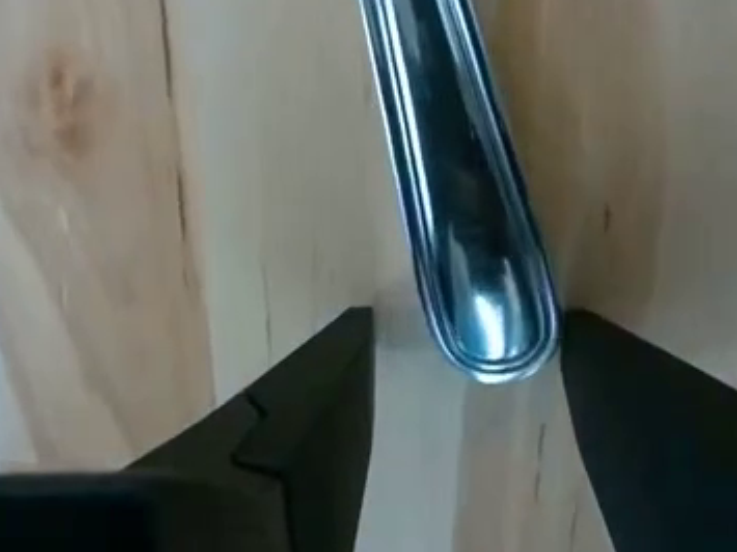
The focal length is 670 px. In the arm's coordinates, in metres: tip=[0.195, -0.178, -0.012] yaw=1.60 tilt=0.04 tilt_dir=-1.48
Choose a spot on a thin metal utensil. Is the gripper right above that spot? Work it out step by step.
Thin metal utensil: at (480, 262)
Where the gripper would land: (472, 337)
Gap right in the image ~ 0.000 m
Gap up in the image ~ 0.019 m
Image right, in the arm's axes = (cos(yaw), sin(yaw)) = (cos(1.60), sin(1.60)) = (-0.029, 1.000)
Image up, in the arm's axes = (-sin(yaw), cos(yaw)) = (-1.000, -0.029)
Move = gap right * image right + gap up * image up = 0.000 * (-0.029, 1.000) + 0.019 * (-1.000, -0.029) = (-0.019, -0.001) m
Target = tip + move = (0.195, -0.178) + (-0.019, -0.001) = (0.176, -0.179) m
Distance to move = sqrt((-0.019)**2 + (-0.001)**2) = 0.019 m
Lined up (within 0.02 m)? 0.019 < 0.02, so yes
